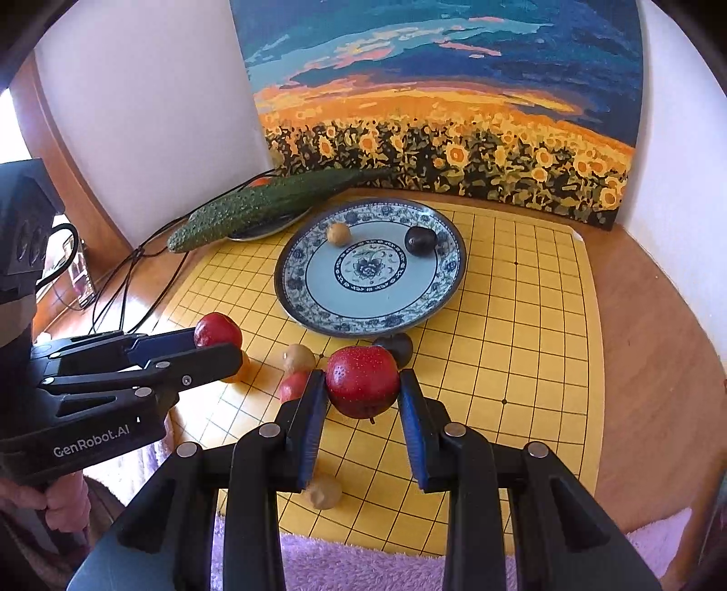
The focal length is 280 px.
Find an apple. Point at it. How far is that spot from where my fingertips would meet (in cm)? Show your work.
Where the fingertips would meet: at (368, 382), depth ≈ 12.9 cm
Apple: at (362, 376), depth ≈ 10.3 cm
Forward = object depth - fingertip depth = 10.3 - 12.9 = -2.6 cm
Right of the fingertips ≈ -0.3 cm
Down from the fingertips ≈ -0.9 cm
Distance = √(forward² + right² + down²) = √((-2.6)² + (-0.3)² + (-0.9)²) = 2.8 cm
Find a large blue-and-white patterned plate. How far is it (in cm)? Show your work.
Pixel: (367, 288)
Opposite edges: (275, 283), (465, 251)
Size in pixels = √((465 - 275)² + (283 - 251)²) = 193 px
Actual size ≈ 17.4 cm
Distance = focal length · actual size / size in pixels = 280 · 17.4 / 193 = 25.2 cm
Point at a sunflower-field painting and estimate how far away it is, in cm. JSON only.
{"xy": [516, 103], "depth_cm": 20.0}
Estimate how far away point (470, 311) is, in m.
0.216
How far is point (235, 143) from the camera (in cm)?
37.8
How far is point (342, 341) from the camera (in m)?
0.221
